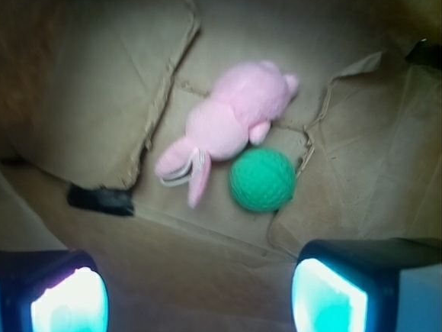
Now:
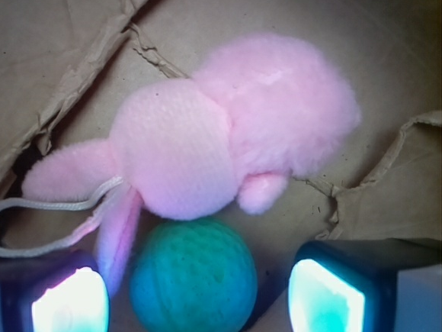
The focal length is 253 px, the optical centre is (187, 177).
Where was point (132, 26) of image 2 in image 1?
[174, 75]
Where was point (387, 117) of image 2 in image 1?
[324, 79]
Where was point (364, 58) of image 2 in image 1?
[301, 51]
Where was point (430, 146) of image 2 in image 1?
[355, 87]
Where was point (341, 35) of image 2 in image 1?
[284, 44]
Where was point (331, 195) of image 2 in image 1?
[304, 131]
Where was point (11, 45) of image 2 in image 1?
[116, 100]
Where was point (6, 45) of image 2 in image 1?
[113, 101]
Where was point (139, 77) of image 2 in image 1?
[184, 99]
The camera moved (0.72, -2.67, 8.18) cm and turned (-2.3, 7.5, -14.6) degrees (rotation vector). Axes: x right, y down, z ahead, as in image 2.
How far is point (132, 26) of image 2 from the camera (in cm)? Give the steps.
Same point in image 1: (174, 75)
Lens distortion: too large to triangulate
Estimated depth ≈ 8.7 cm
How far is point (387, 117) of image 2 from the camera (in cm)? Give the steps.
Same point in image 1: (324, 79)
Lens distortion: too large to triangulate
Estimated depth ≈ 9.2 cm
